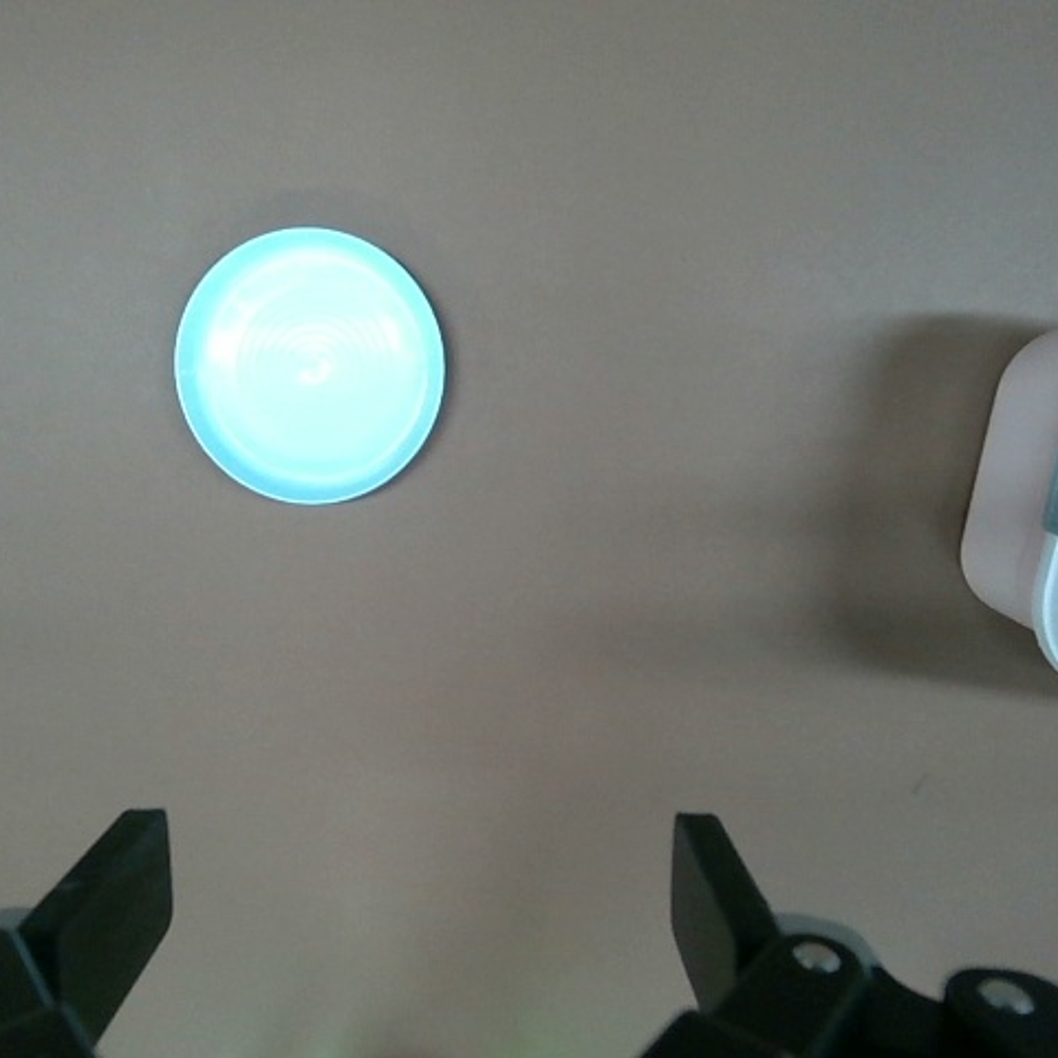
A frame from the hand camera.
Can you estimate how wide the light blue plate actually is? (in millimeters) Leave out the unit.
184

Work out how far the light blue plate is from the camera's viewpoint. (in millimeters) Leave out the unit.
590

